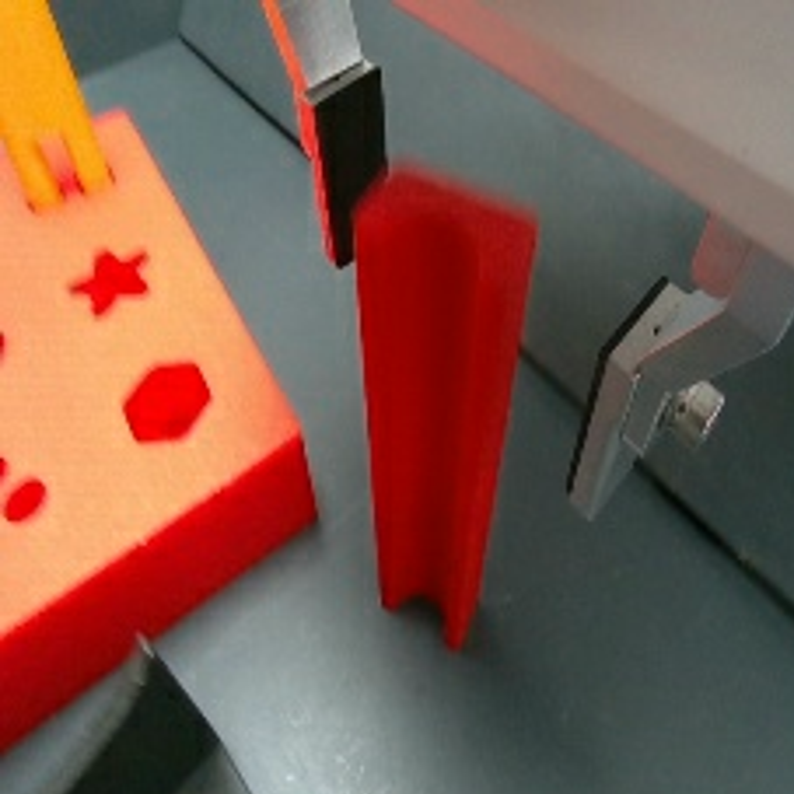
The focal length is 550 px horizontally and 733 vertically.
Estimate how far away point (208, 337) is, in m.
0.246
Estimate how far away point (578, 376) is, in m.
0.291
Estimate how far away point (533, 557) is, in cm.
25.8
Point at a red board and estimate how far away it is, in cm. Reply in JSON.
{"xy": [442, 267], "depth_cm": 13.6}
